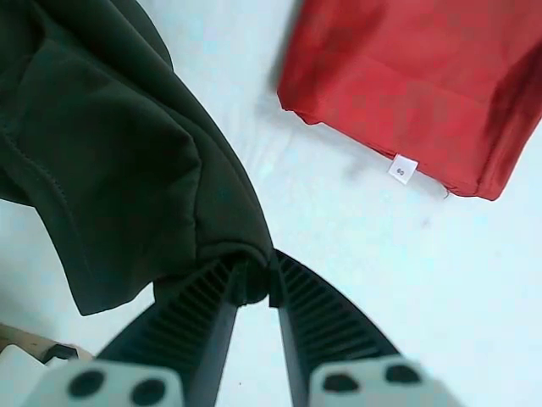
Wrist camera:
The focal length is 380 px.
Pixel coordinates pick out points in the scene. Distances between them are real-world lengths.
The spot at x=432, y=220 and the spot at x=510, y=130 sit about 7.7cm from each other.
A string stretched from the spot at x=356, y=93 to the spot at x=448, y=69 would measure 6.2cm.
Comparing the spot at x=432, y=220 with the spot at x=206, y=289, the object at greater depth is the spot at x=432, y=220.
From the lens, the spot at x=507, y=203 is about 28.4cm away.
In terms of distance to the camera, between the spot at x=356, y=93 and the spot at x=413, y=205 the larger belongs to the spot at x=413, y=205.
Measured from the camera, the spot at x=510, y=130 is 23.9cm away.
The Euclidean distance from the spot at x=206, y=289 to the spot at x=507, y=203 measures 26.0cm.
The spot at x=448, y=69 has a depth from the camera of 23.0cm.
